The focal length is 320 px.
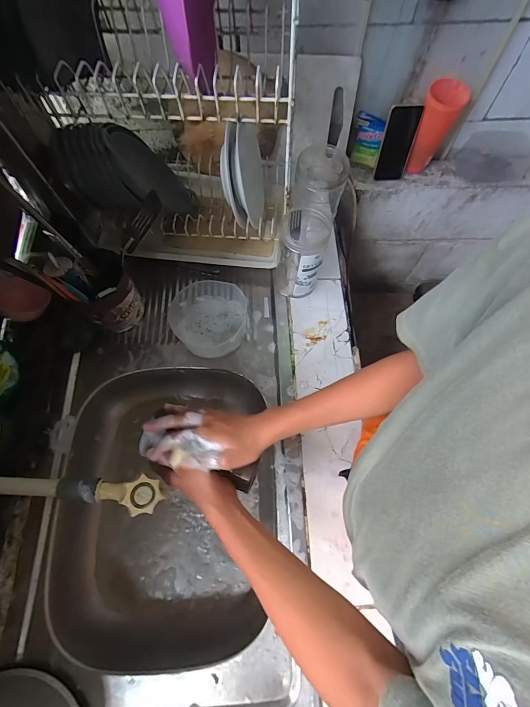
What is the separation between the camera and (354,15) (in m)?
0.625

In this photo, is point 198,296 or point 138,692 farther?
point 198,296

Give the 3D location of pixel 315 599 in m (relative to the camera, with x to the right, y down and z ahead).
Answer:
(0.047, 0.231, 0.303)

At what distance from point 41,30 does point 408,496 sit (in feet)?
2.113

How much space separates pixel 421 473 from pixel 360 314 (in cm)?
88.1

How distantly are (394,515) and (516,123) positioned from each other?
1.105 m

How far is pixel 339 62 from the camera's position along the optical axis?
2.266 feet

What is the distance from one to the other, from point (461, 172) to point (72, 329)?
1.057 m

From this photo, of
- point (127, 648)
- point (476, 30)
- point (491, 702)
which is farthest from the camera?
point (476, 30)

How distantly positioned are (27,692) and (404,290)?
56.08 inches

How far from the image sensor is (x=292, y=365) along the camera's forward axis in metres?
0.642

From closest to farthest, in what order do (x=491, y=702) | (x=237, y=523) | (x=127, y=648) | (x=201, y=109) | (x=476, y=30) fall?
(x=491, y=702)
(x=237, y=523)
(x=201, y=109)
(x=127, y=648)
(x=476, y=30)

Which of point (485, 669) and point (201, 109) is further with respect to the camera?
point (201, 109)

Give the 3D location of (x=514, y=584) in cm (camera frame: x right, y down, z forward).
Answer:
(11.3, 10.5, 14.6)

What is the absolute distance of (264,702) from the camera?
0.457 m

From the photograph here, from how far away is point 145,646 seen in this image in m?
0.513

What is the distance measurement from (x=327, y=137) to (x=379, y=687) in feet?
3.150

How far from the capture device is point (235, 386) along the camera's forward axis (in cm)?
68.4

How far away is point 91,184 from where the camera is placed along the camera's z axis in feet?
1.950

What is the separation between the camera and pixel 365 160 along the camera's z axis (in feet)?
2.783

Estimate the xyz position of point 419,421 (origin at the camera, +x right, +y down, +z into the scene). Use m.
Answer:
(0.115, 0.050, 0.240)

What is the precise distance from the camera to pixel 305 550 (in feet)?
1.719
